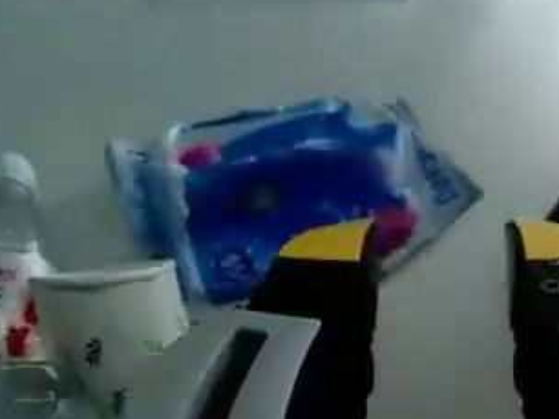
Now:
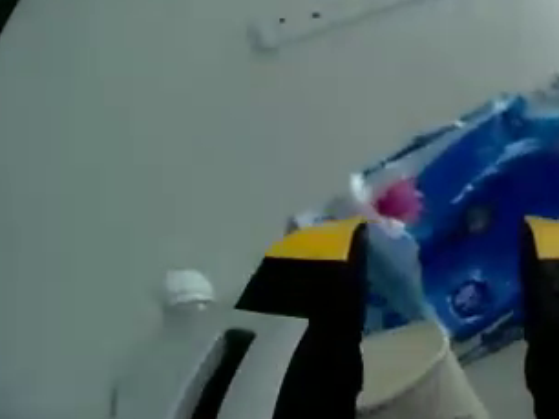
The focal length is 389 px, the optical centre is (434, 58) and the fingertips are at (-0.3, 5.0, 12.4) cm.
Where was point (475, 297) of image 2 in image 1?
[238, 267]
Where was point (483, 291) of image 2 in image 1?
[248, 265]
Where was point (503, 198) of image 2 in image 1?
[289, 186]
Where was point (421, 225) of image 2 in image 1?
[202, 182]
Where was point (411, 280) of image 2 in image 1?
[176, 223]
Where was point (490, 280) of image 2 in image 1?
[255, 257]
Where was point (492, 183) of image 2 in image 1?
[278, 166]
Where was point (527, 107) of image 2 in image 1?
[350, 114]
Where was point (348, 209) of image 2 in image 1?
[160, 152]
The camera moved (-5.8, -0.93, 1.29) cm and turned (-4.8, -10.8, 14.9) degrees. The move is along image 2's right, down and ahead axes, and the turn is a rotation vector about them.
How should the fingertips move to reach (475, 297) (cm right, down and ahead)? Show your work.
Match in image 1: (238, 267)
Lens distortion: too large to triangulate
Estimated depth ≈ 16.2 cm
Right of the camera ≈ 2.0 cm
Down from the camera ≈ 11.6 cm
From the fingertips = (right, down, depth) - fingertips = (2.0, 11.6, 16.2) - (-0.3, 5.0, 12.4) = (2.3, 6.6, 3.8) cm
Is that point where the fingertips would close? no
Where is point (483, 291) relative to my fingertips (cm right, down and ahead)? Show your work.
Match in image 1: (248, 265)
Lens distortion: too large to triangulate
Estimated depth ≈ 16.5 cm
Right of the camera ≈ 2.4 cm
Down from the camera ≈ 11.4 cm
From the fingertips = (right, down, depth) - fingertips = (2.4, 11.4, 16.5) - (-0.3, 5.0, 12.4) = (2.7, 6.4, 4.1) cm
Is that point where the fingertips would close? no
